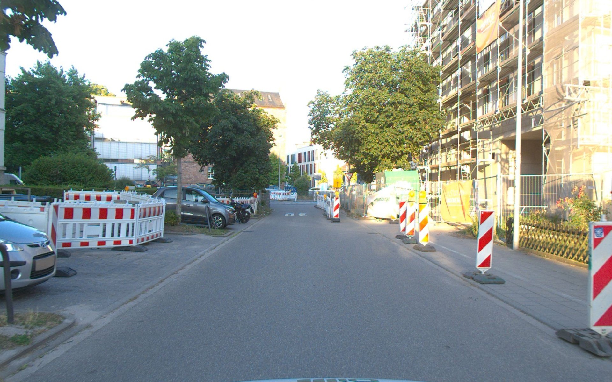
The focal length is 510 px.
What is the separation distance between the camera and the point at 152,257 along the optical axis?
1167cm

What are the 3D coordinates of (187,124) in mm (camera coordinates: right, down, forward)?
(-4256, -2079, 17742)

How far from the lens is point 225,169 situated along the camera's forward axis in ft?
110

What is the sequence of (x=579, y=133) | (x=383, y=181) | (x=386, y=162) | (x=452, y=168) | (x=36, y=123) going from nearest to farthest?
(x=579, y=133), (x=383, y=181), (x=386, y=162), (x=452, y=168), (x=36, y=123)

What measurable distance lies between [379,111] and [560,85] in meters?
14.7

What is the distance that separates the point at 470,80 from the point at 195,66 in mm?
21716

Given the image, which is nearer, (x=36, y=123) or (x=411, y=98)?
(x=411, y=98)

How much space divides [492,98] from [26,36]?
26.0 meters

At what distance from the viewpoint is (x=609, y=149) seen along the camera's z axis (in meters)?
18.6

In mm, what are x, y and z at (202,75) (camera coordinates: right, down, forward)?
(-3696, -3647, 17532)

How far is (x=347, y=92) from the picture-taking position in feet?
107

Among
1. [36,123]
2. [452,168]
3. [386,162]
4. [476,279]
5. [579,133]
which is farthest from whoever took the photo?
[36,123]

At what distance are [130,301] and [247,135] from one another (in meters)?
25.5

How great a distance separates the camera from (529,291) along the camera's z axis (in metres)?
8.45

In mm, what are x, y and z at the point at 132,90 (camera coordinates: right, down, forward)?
(-6033, -3136, 17420)

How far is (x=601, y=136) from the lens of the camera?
1850 cm

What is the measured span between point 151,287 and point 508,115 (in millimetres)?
21844

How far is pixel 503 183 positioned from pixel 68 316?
2430cm

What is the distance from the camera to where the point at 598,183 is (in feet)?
58.6

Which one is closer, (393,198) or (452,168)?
(393,198)

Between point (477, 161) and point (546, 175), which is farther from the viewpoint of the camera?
point (477, 161)

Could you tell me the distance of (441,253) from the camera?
13.7 m

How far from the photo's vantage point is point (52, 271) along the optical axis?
7.40 metres
